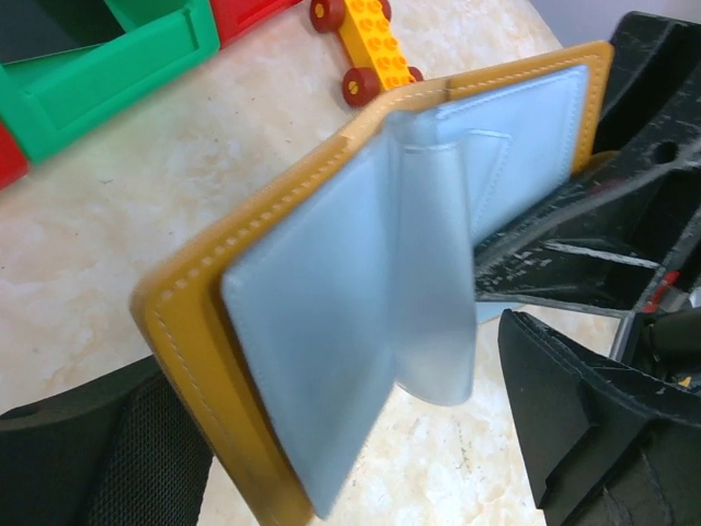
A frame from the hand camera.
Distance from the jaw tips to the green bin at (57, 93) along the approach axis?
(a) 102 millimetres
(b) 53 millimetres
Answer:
a
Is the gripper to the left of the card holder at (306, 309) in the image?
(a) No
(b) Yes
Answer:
a
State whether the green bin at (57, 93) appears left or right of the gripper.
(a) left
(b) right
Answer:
a
